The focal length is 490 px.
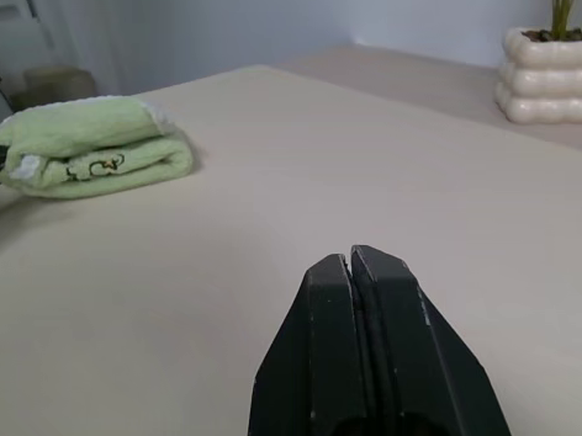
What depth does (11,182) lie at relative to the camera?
0.383 metres

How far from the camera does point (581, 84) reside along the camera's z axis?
18.40 inches

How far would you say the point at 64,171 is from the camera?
390 millimetres

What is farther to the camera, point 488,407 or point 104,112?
point 104,112

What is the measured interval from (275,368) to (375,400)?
0.56 inches

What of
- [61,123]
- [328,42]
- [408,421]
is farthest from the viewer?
[328,42]

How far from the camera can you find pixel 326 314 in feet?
0.229

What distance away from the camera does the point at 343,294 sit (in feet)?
0.241

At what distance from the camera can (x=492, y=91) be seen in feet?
1.901

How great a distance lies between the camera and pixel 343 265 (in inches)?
3.55

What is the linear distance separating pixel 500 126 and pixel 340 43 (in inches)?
16.82

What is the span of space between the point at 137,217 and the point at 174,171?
0.064m

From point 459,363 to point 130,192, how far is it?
1.241ft

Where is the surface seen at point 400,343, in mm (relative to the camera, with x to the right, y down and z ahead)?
(14, 17, 63)

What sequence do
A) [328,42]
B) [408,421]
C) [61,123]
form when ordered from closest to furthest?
1. [408,421]
2. [61,123]
3. [328,42]

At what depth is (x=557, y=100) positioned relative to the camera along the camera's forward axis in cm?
47.9

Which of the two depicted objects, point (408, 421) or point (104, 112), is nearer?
point (408, 421)

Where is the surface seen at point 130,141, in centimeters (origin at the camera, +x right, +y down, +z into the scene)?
(-13.4, -6.4, 41.4)

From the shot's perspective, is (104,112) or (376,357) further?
(104,112)

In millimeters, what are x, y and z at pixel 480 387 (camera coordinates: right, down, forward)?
(25, 22, 62)

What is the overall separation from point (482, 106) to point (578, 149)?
0.440 feet

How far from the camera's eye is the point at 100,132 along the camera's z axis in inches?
15.88
